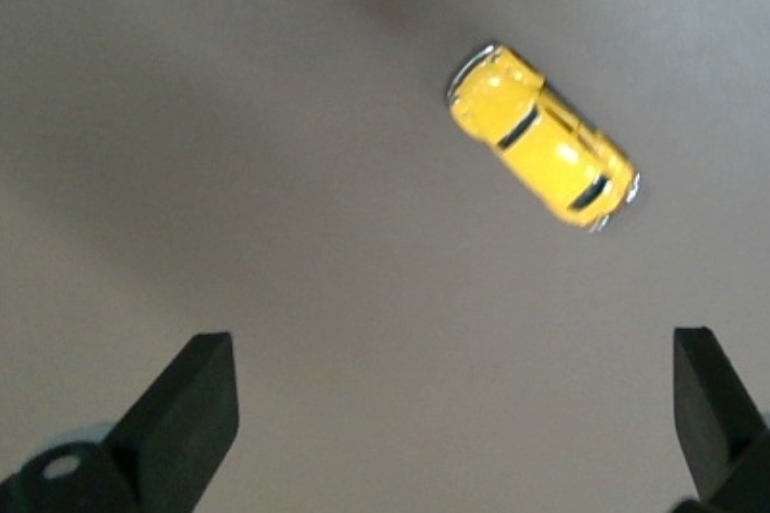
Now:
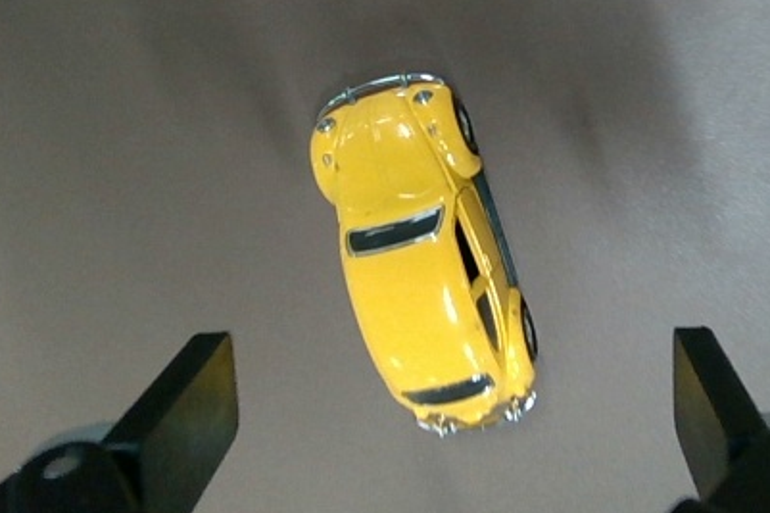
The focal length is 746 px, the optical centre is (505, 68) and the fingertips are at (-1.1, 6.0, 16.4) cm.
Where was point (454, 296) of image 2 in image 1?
[565, 143]
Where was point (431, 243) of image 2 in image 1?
[538, 125]
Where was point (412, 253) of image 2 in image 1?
[532, 134]
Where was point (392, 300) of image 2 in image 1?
[534, 162]
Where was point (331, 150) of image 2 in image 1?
[465, 110]
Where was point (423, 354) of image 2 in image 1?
[565, 182]
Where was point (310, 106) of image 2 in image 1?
[437, 93]
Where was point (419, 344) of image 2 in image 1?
[561, 178]
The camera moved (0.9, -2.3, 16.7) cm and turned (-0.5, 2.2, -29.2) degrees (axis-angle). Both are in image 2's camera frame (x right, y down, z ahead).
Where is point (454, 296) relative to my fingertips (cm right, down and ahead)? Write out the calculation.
In image 1: (565, 143)
Lens distortion: small
Without the rotation = (565, 143) rotated by (0.5, -2.2, 29.2) degrees = (495, 149)
Parallax in y = 149 - 296 = -147 px
Pixels from centre = 149 - 68 = 81 px
Depth = (focal length * move down - pixels from centre * move ahead) / parallax = (746 * (-2.3) - 81 * 16.7) / (-147) = (-1715.8 - 1352.7) / (-147) = -3068.5 / (-147) = 20.9 cm
Right of the camera = (x - centre x) * depth / focal length = (454 - 505) * 20.9 / 746 = -1.4 cm
Down from the camera = (y - centre y) * depth / focal length = (296 - 68) * 20.9 / 746 = 6.4 cm
From the fingertips = (right, down, depth) - fingertips = (-1.4, 6.4, 20.9) - (-1.1, 6.0, 16.4) = (-0.3, 0.4, 4.5) cm
Would the fingertips close on that exact spot? no
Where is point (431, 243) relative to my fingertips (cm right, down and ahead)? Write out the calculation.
In image 1: (538, 125)
Lens distortion: small
Without the rotation = (538, 125) rotated by (0.5, -2.2, 29.2) degrees = (480, 120)
Parallax in y = 120 - 243 = -123 px
Pixels from centre = 120 - 68 = 52 px
Depth = (focal length * move down - pixels from centre * move ahead) / parallax = (746 * (-2.3) - 52 * 16.7) / (-123) = (-1715.8 - 868.4) / (-123) = -2584.2 / (-123) = 21.0 cm
Right of the camera = (x - centre x) * depth / focal length = (431 - 505) * 21.0 / 746 = -2.1 cm
Down from the camera = (y - centre y) * depth / focal length = (243 - 68) * 21.0 / 746 = 4.9 cm
From the fingertips = (right, down, depth) - fingertips = (-2.1, 4.9, 21.0) - (-1.1, 6.0, 16.4) = (-1.0, -1.1, 4.6) cm
Would the fingertips close on that exact spot? no
